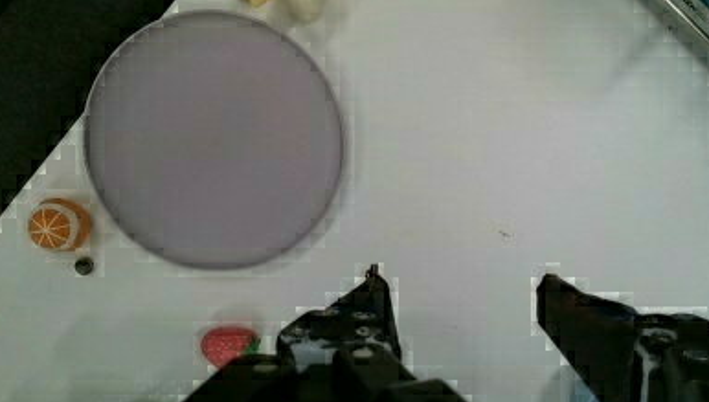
Query: By what amount is the strawberry at <228, 344> deeper than the point at <623, 360>?
Result: The difference in camera distance, the strawberry at <228, 344> minus the point at <623, 360>, is 14.4 inches.
Query: Depth of the orange slice at <59, 224> from the viewer?
Result: The z-distance from the camera to the orange slice at <59, 224> is 19.1 inches.
Query: If I'm looking through this camera, how far away is the grey plate at <213, 140>?
Result: The depth of the grey plate at <213, 140> is 18.9 inches.
